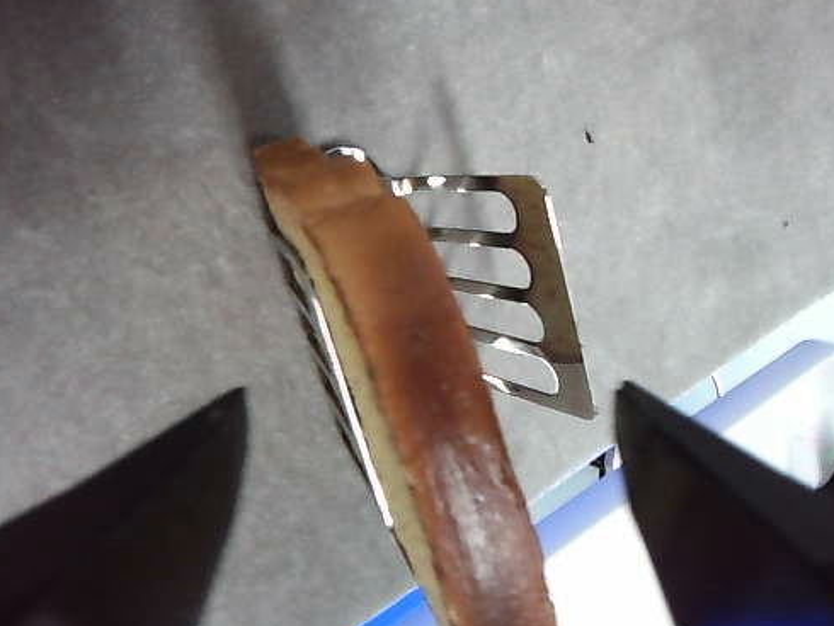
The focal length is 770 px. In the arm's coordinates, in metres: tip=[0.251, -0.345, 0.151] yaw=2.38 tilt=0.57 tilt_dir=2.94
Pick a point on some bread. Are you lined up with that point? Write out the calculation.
Bread: pixel (465, 534)
Where the gripper would land: (437, 440)
Error right in the image ≈ 0.000 m
Error up in the image ≈ -0.012 m
Image right, in the arm's axes = (cos(yaw), sin(yaw)) = (cos(2.38), sin(2.38)) = (-0.724, 0.690)
Image up, in the arm's axes = (-sin(yaw), cos(yaw)) = (-0.690, -0.724)
Move = error right × image right + error up × image up = 0.000 × (-0.724, 0.690) + (-0.012) × (-0.690, -0.724) = (0.008, 0.009) m
Target = tip + move = (0.251, -0.345) + (0.008, 0.009) = (0.259, -0.336) m
Length of the move = √(0.008² + 0.009²) = 0.012 m
Lined up (within 0.02 m)? 0.012 < 0.02, so yes
